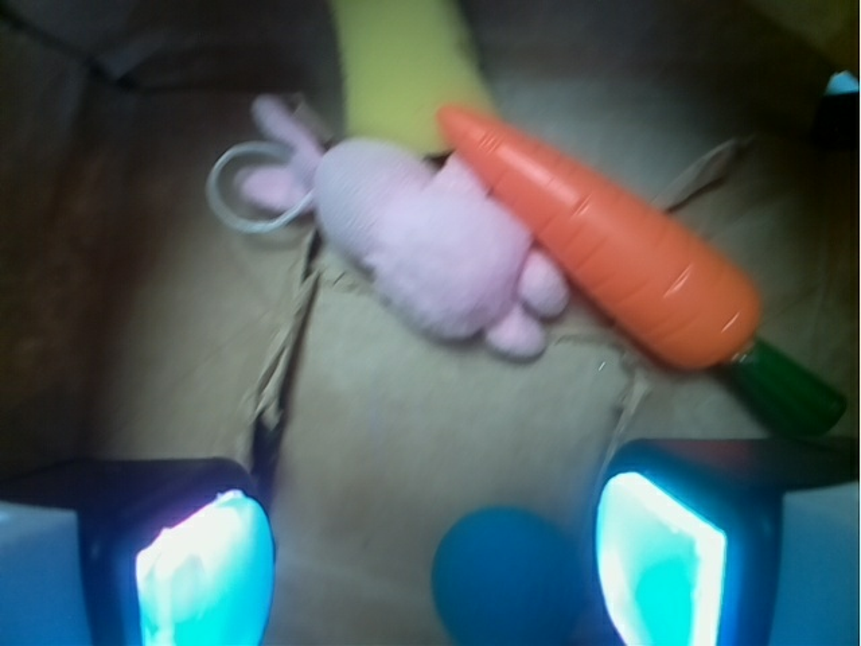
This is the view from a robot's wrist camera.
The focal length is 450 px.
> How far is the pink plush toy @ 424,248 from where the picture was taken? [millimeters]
112 mm
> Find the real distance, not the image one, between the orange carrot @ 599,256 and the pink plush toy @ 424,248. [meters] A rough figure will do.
0.04 m
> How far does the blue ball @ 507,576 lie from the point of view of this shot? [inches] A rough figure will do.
4 in
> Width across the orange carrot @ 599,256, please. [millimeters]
24 mm
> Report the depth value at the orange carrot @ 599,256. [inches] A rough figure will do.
4 in
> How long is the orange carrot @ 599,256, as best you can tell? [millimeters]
95 mm
